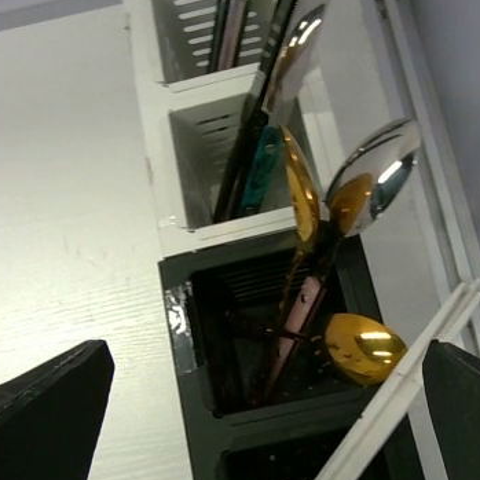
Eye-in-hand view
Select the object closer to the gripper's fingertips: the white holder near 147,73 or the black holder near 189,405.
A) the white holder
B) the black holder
B
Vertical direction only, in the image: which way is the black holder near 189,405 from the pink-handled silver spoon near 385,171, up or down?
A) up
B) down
B
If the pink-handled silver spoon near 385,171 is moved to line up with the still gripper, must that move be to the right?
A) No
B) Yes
A
